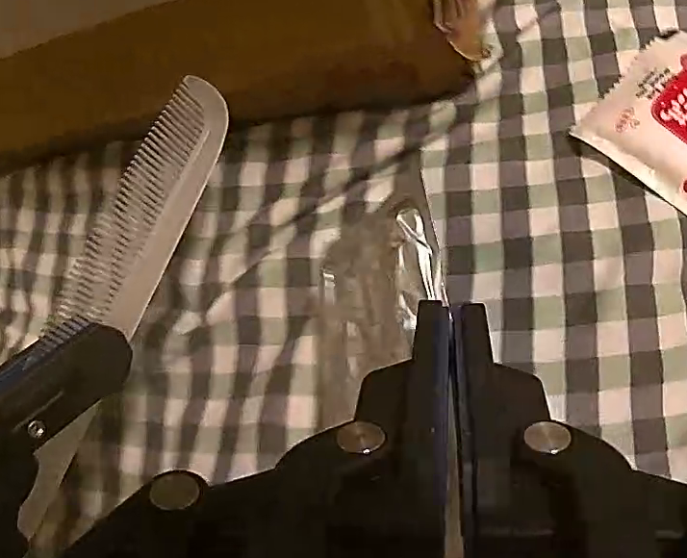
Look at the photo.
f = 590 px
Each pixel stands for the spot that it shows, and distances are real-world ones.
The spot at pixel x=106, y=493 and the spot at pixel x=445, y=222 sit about 16.1cm from each other.
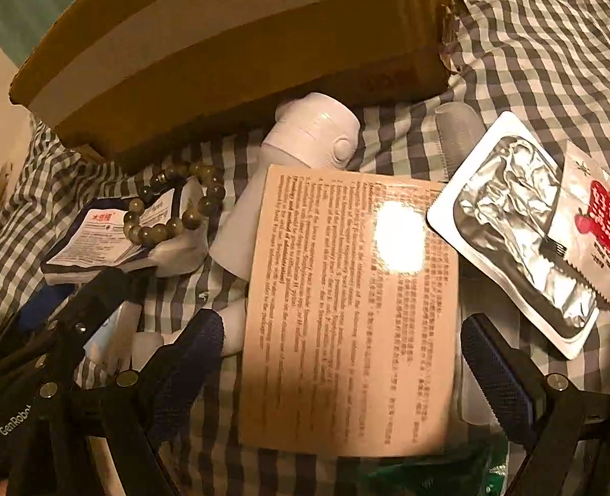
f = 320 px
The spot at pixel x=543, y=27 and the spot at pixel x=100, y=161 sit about 36.3cm from each other.
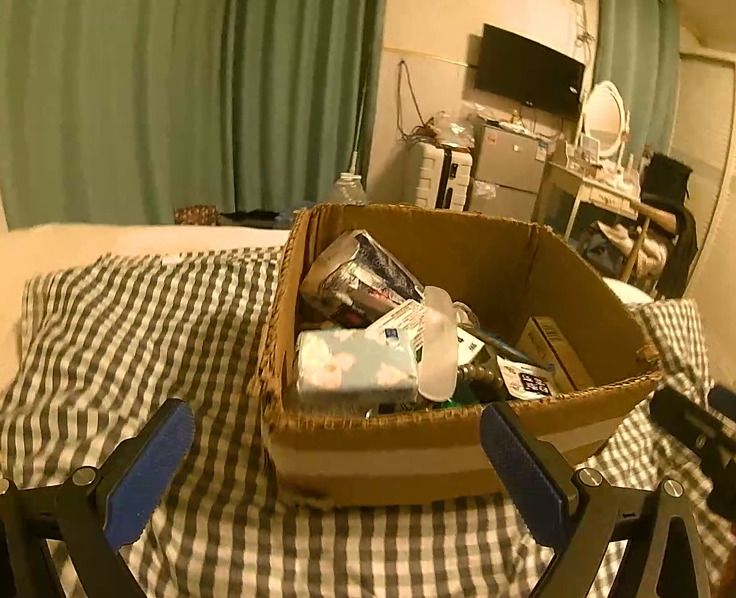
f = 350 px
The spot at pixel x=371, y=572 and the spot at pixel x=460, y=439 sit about 13.5cm from each other.
